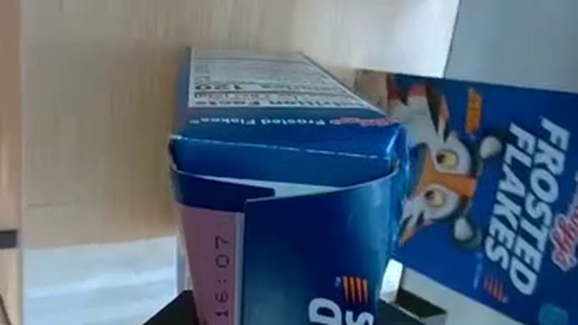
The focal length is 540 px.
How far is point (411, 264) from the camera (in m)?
0.21
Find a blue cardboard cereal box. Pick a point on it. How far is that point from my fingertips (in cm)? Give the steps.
Where the fingertips would meet: pixel (289, 318), depth ≈ 10.9 cm
Blue cardboard cereal box: pixel (290, 174), depth ≈ 7.9 cm
Ahead = object depth - fingertip depth = 7.9 - 10.9 = -3.0 cm
Right of the fingertips ≈ -0.3 cm
Down from the fingertips ≈ -2.6 cm
Total distance = sqrt(ahead^2 + right^2 + down^2) = sqrt((-3.0)^2 + (-0.3)^2 + (-2.6)^2) = 4.0 cm
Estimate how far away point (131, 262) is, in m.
0.21
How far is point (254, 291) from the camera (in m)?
0.08
